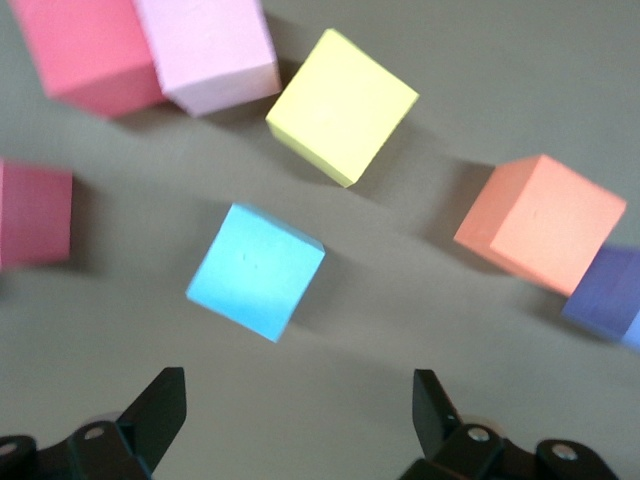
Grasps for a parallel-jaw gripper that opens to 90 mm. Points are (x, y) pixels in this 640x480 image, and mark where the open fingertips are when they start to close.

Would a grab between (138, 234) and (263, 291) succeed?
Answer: No

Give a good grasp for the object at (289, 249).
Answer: [[205, 236], [316, 295]]

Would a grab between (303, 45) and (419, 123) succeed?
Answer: Yes

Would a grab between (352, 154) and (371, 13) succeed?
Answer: No

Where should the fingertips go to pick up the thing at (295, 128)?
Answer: [[264, 102], [388, 166]]

